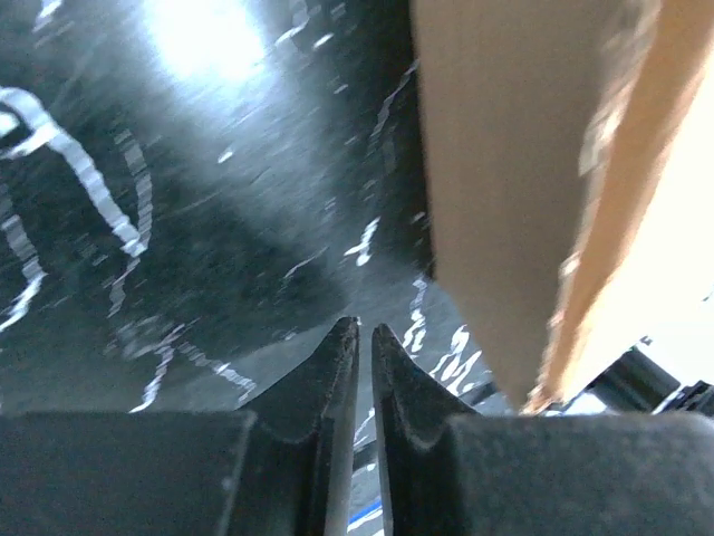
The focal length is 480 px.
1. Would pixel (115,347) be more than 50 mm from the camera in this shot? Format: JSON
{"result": true}
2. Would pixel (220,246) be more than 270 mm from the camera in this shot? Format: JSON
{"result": false}
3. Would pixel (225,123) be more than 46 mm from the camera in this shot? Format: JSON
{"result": true}
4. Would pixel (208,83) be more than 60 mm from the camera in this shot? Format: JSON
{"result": true}
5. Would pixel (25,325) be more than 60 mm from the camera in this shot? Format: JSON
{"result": true}
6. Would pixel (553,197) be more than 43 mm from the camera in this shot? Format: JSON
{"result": true}
